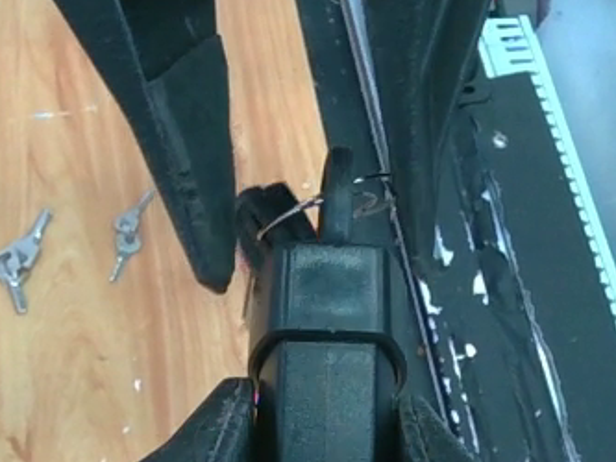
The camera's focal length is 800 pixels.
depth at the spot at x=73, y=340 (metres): 0.460
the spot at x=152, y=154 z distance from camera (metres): 0.160
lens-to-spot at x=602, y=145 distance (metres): 0.549
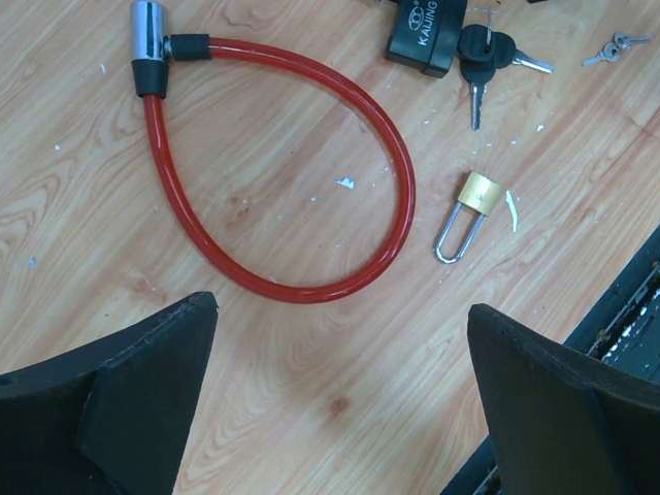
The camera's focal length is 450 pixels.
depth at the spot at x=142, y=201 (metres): 0.325
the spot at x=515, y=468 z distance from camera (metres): 0.104
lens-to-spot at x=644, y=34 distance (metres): 0.365
